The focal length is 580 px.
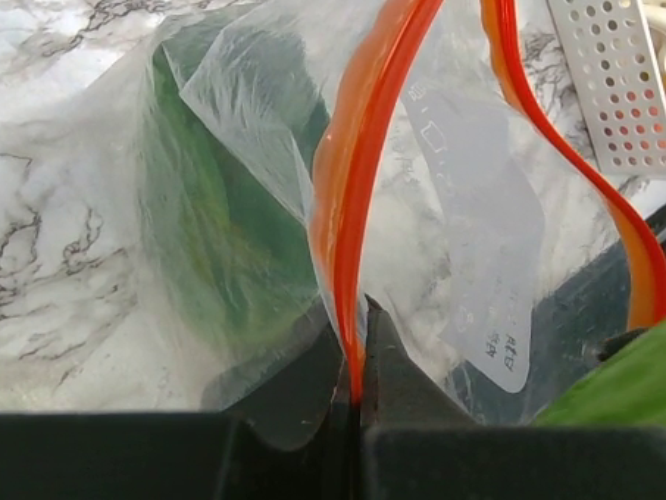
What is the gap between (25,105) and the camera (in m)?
0.291

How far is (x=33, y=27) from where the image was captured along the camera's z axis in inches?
11.39

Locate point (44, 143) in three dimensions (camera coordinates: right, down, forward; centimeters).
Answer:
(-14.1, -5.2, 29.6)

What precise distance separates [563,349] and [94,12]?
0.447 metres

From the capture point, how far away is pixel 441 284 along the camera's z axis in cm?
43.3

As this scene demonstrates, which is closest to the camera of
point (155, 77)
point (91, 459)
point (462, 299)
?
point (91, 459)

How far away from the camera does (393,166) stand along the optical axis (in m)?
0.401

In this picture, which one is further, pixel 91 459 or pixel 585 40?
pixel 585 40

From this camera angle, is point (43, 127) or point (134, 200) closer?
point (43, 127)

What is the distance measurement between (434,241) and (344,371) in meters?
0.337

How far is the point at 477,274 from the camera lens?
45.2cm

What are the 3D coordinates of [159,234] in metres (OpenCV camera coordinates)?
(-0.093, -0.008, 0.322)

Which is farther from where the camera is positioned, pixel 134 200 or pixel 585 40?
pixel 585 40

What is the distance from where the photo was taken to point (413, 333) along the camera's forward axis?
423mm

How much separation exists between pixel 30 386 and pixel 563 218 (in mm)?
420

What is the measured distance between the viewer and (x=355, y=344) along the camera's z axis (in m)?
0.113

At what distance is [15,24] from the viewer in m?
0.286

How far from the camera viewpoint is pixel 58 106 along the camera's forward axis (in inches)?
11.71

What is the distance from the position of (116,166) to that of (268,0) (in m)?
0.132

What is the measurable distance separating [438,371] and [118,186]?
26.3 cm

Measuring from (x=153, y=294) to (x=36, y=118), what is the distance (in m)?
0.106

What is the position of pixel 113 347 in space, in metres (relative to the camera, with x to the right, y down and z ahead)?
(-0.117, 0.053, 0.320)

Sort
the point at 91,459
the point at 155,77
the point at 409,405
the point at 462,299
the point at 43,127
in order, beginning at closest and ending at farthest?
the point at 91,459 < the point at 409,405 < the point at 43,127 < the point at 155,77 < the point at 462,299
